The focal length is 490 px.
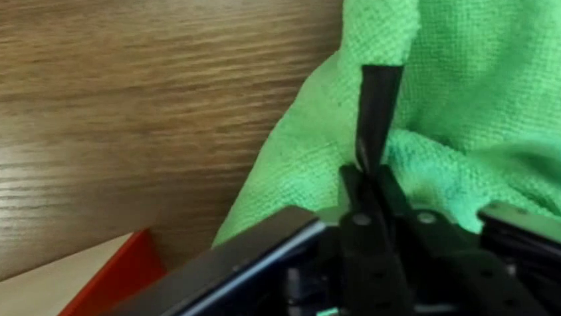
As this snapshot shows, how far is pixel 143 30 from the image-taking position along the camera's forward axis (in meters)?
0.23

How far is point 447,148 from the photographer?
182 mm

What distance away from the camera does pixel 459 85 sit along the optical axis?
7.41 inches

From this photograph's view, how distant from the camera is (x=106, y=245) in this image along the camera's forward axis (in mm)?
248

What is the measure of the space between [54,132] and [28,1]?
6.5cm

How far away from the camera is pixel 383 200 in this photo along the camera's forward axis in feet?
0.47

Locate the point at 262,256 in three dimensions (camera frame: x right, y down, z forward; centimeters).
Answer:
(-0.4, 2.1, 10.5)

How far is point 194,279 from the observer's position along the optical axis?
0.10 m

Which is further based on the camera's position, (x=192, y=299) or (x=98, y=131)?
(x=98, y=131)

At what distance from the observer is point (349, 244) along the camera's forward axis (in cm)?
11.8

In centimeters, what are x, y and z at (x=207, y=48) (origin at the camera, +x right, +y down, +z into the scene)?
(-3.4, -5.2, 23.1)

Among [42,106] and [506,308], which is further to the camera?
[42,106]

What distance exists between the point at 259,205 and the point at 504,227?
0.306ft

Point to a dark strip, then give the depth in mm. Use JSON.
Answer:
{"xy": [379, 106], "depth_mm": 150}

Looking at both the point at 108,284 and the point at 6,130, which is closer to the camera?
the point at 108,284

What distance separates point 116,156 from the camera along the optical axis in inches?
9.80

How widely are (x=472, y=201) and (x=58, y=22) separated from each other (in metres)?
0.21

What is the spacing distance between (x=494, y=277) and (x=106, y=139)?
20.2 centimetres
